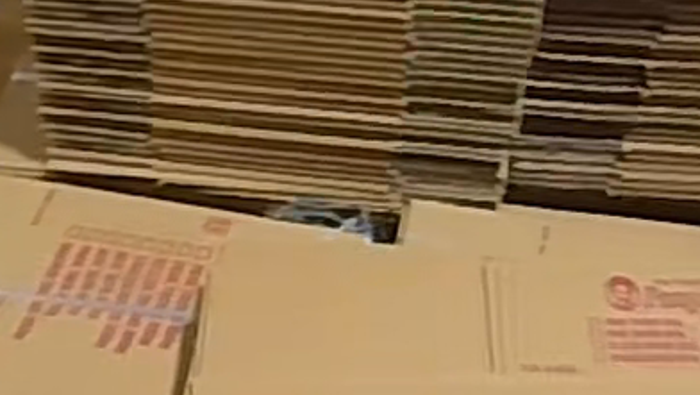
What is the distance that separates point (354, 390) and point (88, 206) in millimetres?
268

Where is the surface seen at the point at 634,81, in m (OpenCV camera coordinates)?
(0.176, -0.072, 0.731)

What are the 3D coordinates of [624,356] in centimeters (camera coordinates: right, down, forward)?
(14.8, 8.6, 64.3)

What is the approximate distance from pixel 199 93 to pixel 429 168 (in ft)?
0.52

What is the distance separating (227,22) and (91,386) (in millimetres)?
233

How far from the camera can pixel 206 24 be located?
72.4 cm

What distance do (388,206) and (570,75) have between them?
0.15 meters

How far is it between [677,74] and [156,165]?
1.145 feet

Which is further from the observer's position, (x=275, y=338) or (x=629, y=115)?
(x=629, y=115)

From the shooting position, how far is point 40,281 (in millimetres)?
769

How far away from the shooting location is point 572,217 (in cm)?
78.7

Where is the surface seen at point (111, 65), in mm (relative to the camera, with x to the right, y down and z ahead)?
(-151, -84, 756)

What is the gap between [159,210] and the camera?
0.80 metres

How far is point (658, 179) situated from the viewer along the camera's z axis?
0.79 meters

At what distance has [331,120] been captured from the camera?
77.0cm

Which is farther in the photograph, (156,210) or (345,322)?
(156,210)

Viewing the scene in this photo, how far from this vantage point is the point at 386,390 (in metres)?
0.63

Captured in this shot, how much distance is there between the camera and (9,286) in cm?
76.5

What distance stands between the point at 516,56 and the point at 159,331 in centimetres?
27.5

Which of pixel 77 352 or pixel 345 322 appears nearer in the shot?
pixel 345 322

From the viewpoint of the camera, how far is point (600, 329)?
2.143 feet
